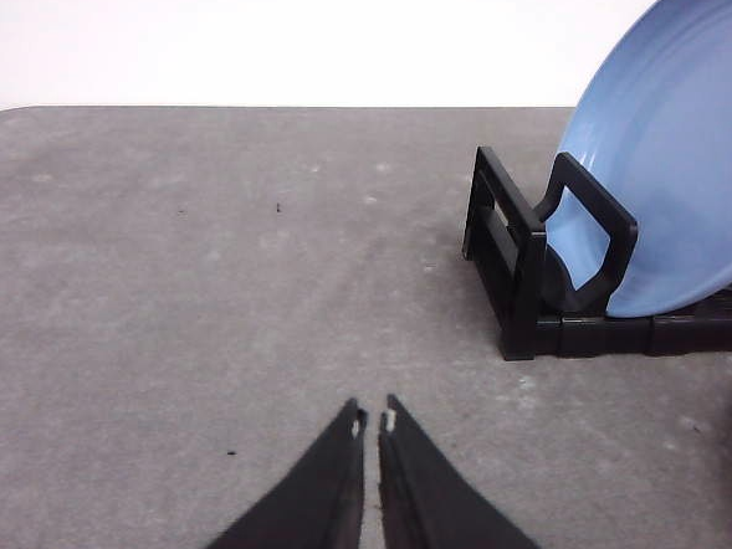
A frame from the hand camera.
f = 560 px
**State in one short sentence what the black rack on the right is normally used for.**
It is normally used for holding dishes upright.

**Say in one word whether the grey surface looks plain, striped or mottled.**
Mottled

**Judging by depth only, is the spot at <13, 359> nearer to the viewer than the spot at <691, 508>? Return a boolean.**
False

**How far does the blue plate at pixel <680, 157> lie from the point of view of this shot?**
0.328m.

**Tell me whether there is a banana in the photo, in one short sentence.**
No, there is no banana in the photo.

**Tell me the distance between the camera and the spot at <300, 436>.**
0.262m.

